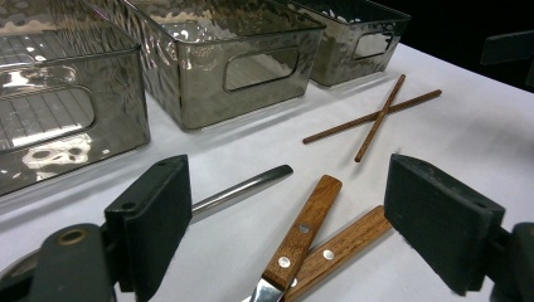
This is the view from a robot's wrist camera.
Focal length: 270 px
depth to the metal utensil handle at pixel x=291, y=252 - 14.1 centimetres.
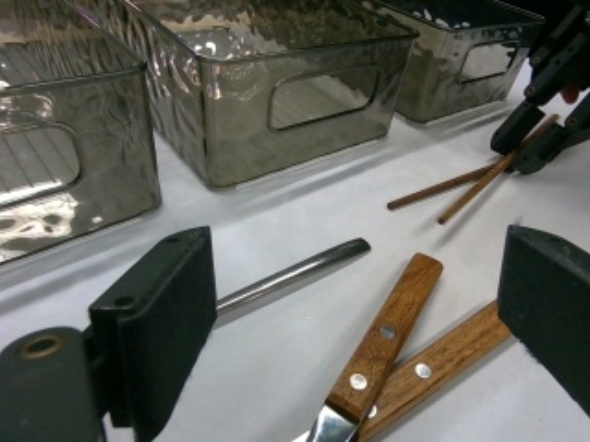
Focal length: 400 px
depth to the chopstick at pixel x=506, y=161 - 29.4 centimetres.
